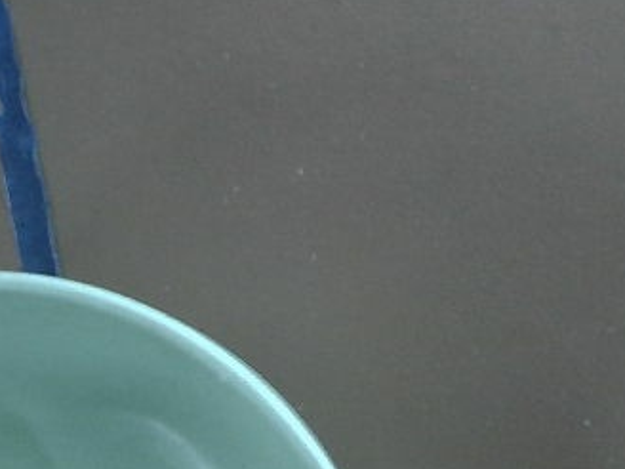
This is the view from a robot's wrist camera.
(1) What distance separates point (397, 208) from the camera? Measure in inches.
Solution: 7.5
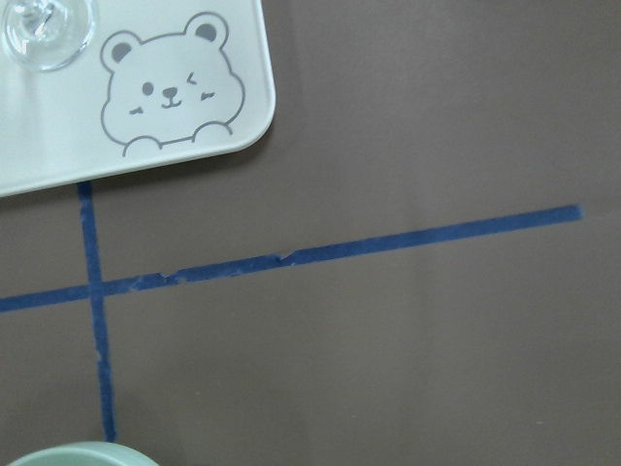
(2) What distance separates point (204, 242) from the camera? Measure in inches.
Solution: 12.0
